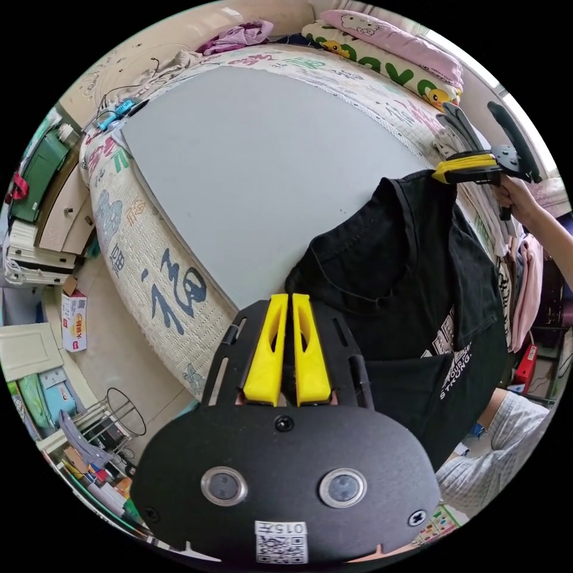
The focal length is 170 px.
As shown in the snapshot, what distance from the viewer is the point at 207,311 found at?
210 mm

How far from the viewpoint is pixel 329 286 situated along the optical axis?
0.193m

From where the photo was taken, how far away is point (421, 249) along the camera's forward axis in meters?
0.203

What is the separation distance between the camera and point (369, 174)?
0.224 m

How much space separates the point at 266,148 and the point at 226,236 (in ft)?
0.554

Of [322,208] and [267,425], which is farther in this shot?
[322,208]

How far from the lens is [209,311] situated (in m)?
0.210

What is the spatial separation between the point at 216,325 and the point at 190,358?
71 mm

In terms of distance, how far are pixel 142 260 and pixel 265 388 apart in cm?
28.2

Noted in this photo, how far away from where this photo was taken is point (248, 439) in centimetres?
4.0

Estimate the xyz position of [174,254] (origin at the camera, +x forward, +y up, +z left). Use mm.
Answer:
(207, 55, 168)

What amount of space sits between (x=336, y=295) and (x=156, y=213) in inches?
12.12

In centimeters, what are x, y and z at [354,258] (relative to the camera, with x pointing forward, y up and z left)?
(20.2, 4.3, -8.2)

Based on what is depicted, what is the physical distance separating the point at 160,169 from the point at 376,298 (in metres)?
0.423

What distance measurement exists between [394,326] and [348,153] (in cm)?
29.4

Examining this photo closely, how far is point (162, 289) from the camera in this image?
0.677ft

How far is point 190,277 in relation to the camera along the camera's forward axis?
0.208m

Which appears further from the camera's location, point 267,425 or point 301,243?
point 301,243

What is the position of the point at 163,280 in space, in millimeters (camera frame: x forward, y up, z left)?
(206, 18, 187)

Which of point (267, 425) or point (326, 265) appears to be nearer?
point (267, 425)

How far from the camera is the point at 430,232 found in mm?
204
